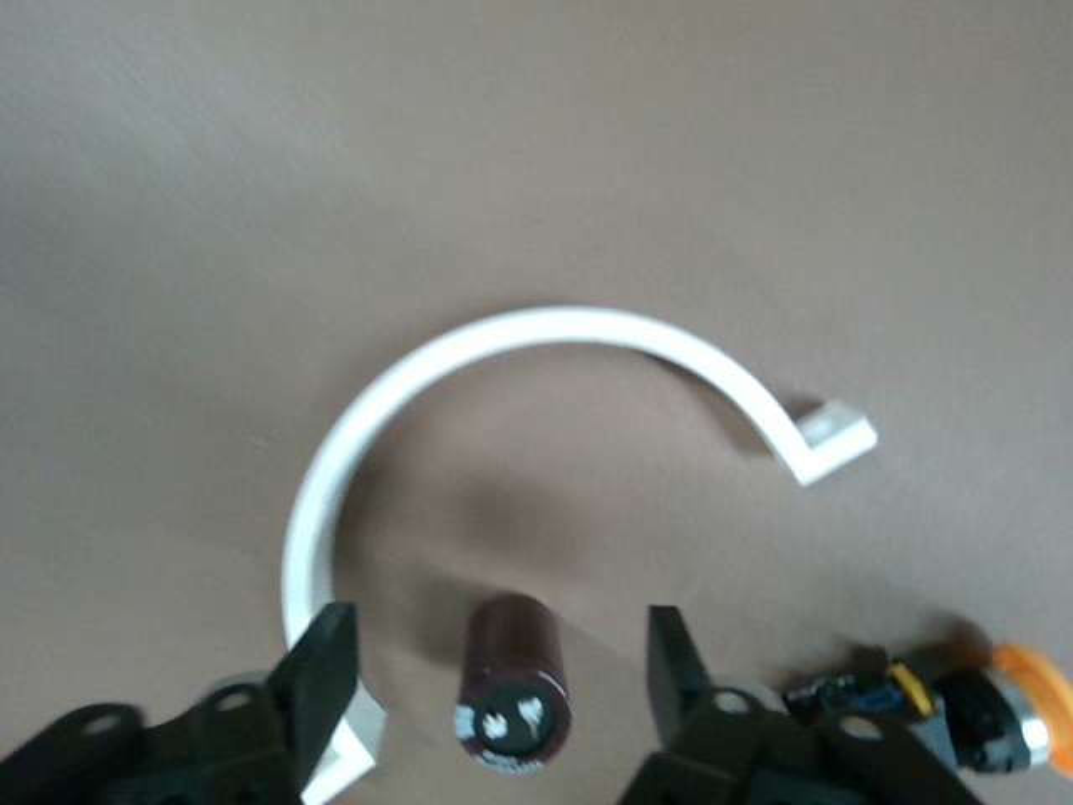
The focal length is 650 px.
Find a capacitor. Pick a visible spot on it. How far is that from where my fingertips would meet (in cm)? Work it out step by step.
Where the fingertips would meet: at (501, 655), depth ≈ 16.4 cm
Capacitor: at (512, 711), depth ≈ 16.2 cm
Ahead = object depth - fingertip depth = 16.2 - 16.4 = -0.2 cm
Right of the fingertips ≈ 0.3 cm
Down from the fingertips ≈ 1.3 cm
Distance = √(ahead² + right² + down²) = √((-0.2)² + 0.3² + 1.3²) = 1.3 cm
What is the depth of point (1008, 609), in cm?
21.3
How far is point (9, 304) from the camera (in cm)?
19.0
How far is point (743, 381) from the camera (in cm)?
17.9
